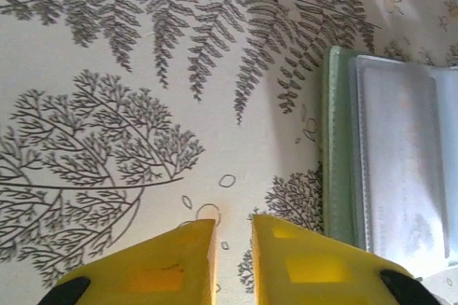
1. Give the horizontal offset in the image from the fingertips to the card holder at (x=411, y=157).
A. 8.0 centimeters to the left
B. 8.0 centimeters to the right
B
2. Given the gripper's current pointing direction, how far ahead of the fingertips is the card holder at (x=411, y=157)?
A. 20.3 centimeters
B. 11.6 centimeters
C. 6.6 centimeters
D. 3.7 centimeters
C
